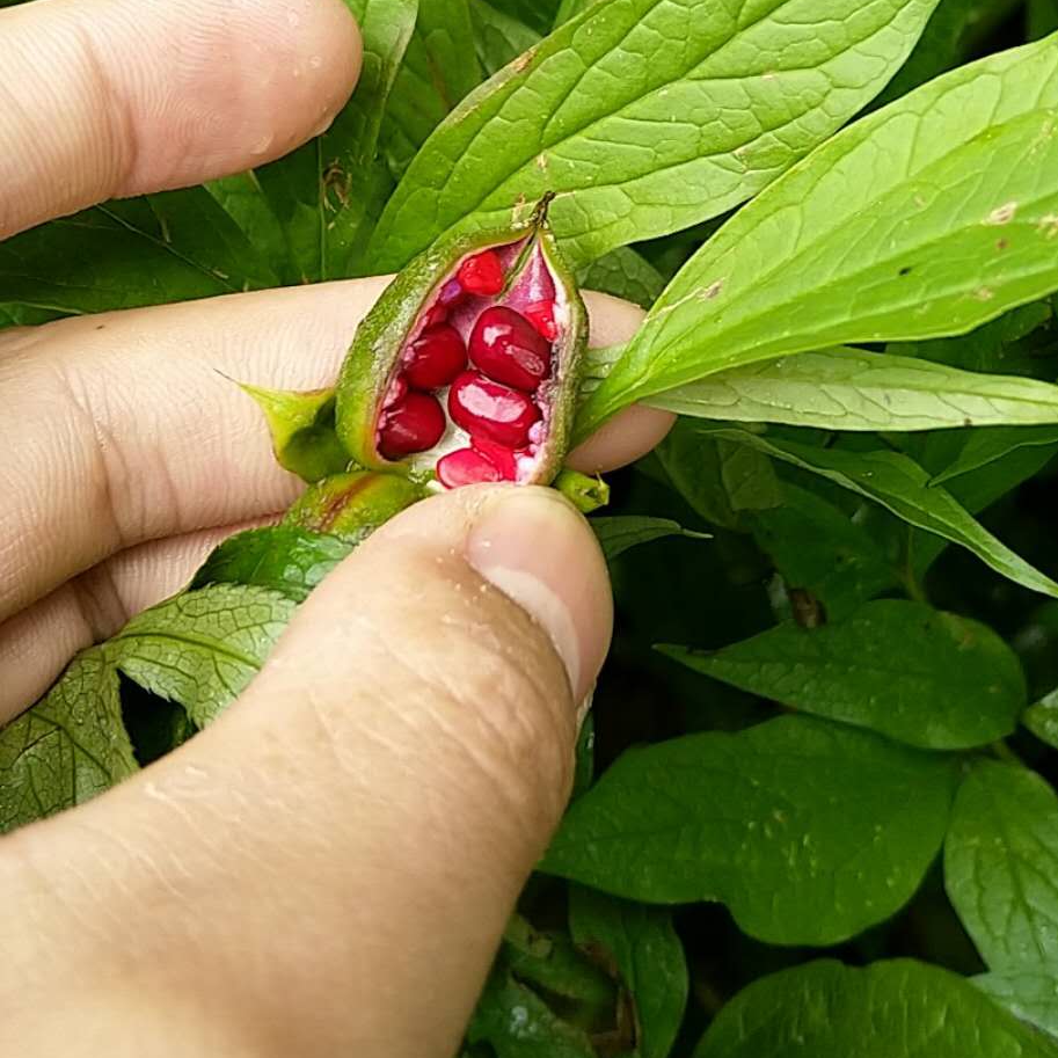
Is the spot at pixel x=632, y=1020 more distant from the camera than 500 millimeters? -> No.
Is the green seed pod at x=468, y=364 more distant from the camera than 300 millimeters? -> No.
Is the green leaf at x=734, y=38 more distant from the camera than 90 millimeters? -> Yes.
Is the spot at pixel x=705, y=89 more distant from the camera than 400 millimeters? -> No.
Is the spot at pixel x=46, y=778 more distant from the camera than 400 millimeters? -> No.
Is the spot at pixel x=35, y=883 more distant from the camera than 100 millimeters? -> Yes.
